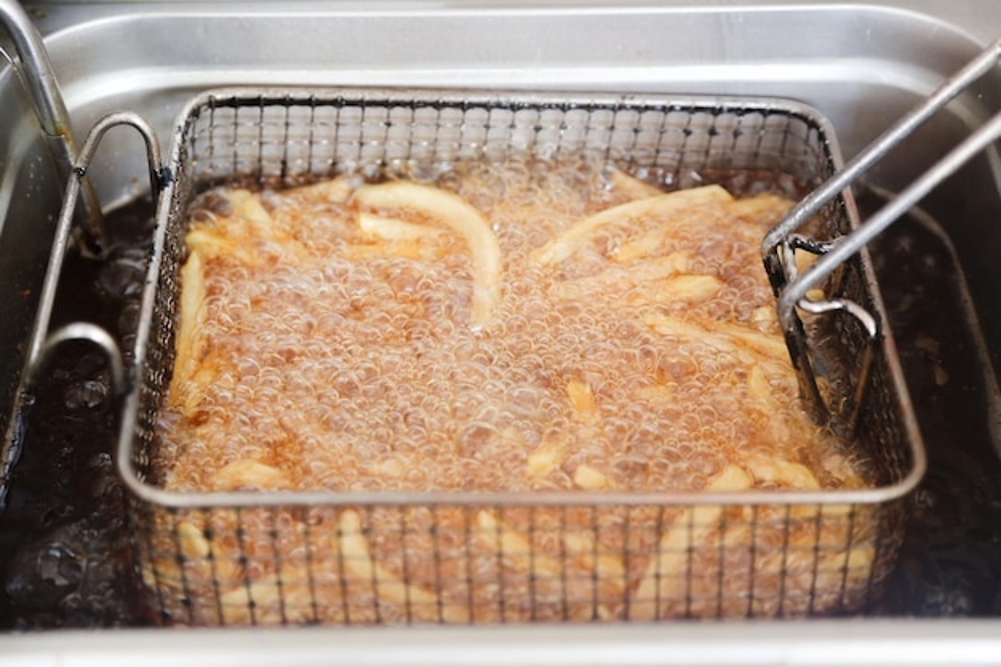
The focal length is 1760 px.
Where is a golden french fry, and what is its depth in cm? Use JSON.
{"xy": [626, 215], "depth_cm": 50.7}
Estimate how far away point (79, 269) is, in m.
0.51
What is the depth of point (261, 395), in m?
0.46
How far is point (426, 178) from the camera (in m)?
0.53
